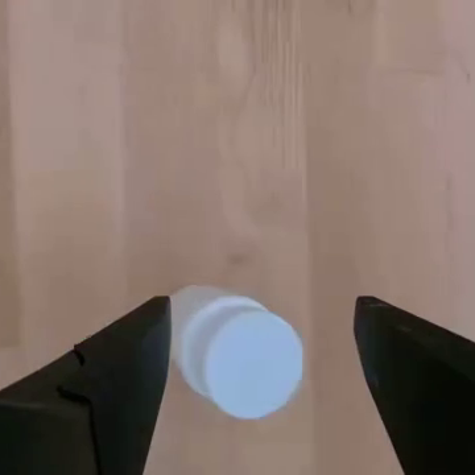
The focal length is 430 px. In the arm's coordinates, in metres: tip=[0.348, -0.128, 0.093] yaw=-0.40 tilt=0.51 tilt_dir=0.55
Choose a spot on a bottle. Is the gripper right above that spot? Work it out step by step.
Bottle: pixel (236, 348)
Where the gripper would land: (218, 300)
Gap right in the image: about 0.003 m
Gap up in the image: about -0.015 m
Image right, in the arm's axes = (cos(yaw), sin(yaw)) = (cos(-0.40), sin(-0.40)) = (0.921, -0.389)
Image up, in the arm's axes = (-sin(yaw), cos(yaw)) = (0.389, 0.921)
Move = gap right * image right + gap up * image up = 0.003 * (0.921, -0.389) + (-0.015) * (0.389, 0.921) = (-0.003, -0.015) m
Target = tip + move = (0.348, -0.128) + (-0.003, -0.015) = (0.345, -0.143) m
Distance to move = sqrt((-0.003)^2 + (-0.015)^2) = 0.015 m
Lined up (within 0.02 m)? 0.015 < 0.02, so yes
